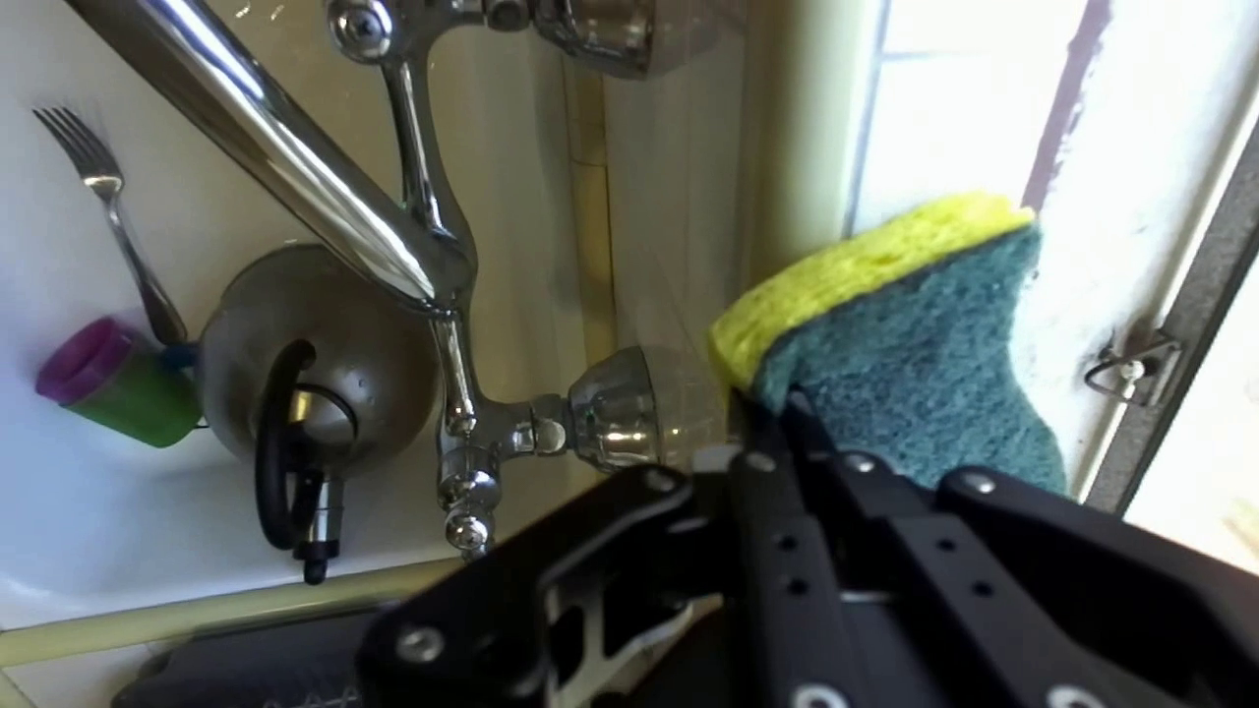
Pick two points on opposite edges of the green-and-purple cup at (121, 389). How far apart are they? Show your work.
Actual span ≈ 7.8 cm
Edges: (107, 427), (143, 336)
Span in pixels = √((143 - 107)² + (427 - 336)²) = 98 px
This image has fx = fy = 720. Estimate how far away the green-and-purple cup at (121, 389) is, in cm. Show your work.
Distance from the camera = focal length · actual span / span in pixels = 720 · 7.8 / 98 = 57.3 cm
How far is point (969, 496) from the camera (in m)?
0.116
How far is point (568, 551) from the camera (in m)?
0.101
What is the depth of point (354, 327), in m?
0.535
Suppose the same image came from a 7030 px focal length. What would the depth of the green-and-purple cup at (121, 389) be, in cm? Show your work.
Distance from the camera = focal length · actual span / span in pixels = 7030 · 7.8 / 98 = 559.5 cm
